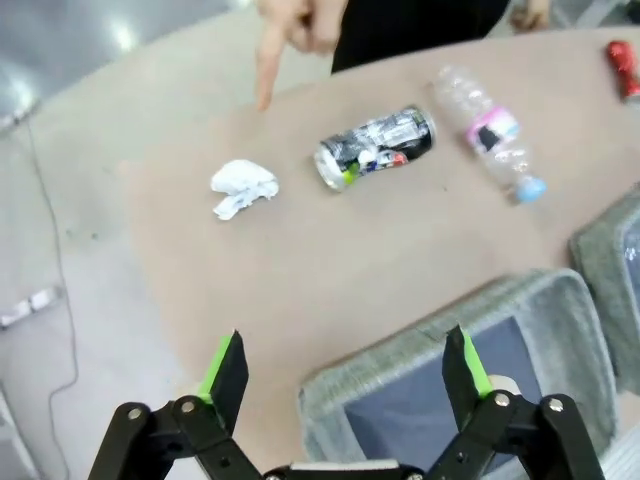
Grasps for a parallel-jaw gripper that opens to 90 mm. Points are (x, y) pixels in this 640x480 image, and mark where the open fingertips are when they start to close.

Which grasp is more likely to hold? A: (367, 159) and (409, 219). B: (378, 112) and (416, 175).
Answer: B

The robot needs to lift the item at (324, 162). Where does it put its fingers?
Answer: [[355, 121], [395, 180]]

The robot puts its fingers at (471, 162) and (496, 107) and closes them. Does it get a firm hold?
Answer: Yes

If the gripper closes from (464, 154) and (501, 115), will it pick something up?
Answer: Yes

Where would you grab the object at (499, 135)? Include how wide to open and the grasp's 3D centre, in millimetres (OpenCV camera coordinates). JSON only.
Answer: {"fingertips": [[472, 171], [521, 140]], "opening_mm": 87, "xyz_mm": [192, -100, 361]}

